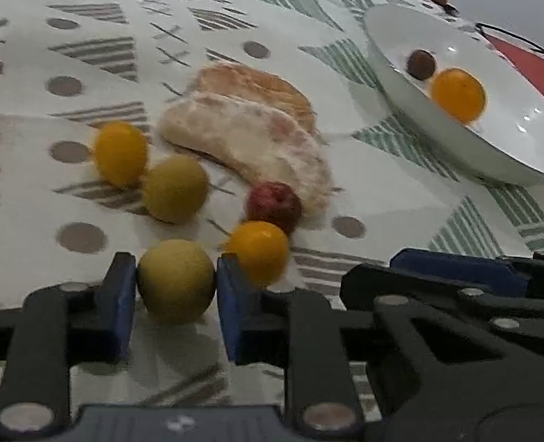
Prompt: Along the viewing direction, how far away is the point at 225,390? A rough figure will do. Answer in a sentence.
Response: It's 17 cm away.

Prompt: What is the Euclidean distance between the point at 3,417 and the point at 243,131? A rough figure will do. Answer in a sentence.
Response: It comes to 20 cm.

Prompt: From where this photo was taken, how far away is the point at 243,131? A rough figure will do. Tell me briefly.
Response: Depth: 25 cm.

